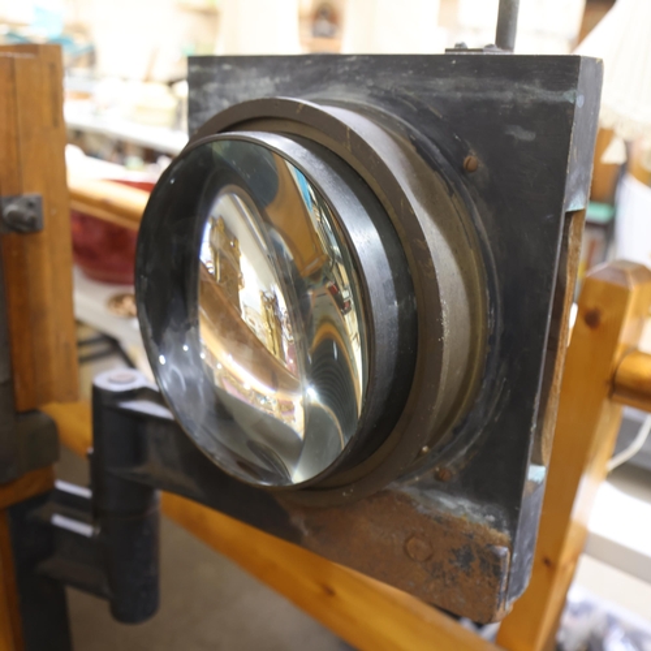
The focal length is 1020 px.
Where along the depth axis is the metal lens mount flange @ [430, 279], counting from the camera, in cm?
40.2 centimeters from the camera.
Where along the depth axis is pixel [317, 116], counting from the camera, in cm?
41.7 centimeters from the camera.
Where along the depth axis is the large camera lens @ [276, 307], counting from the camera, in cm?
44.9 centimeters from the camera.
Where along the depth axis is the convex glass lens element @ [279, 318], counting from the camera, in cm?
44.9 centimeters from the camera.
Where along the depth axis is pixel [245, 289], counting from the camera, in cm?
46.3 centimeters from the camera.
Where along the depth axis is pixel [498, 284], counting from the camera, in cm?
42.1 centimeters from the camera.
